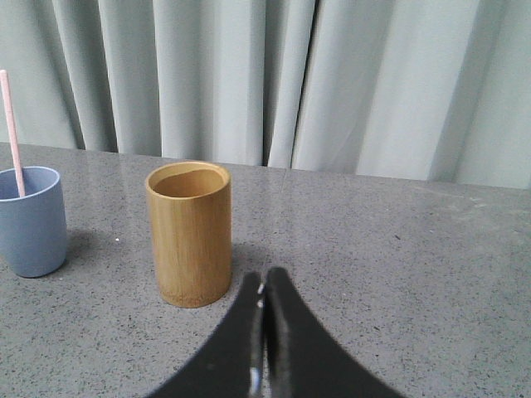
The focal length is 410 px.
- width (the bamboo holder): 7.5 cm
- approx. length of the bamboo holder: 14.9 cm
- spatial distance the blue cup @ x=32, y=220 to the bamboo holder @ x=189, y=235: 16.6 cm
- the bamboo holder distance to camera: 37.0 cm
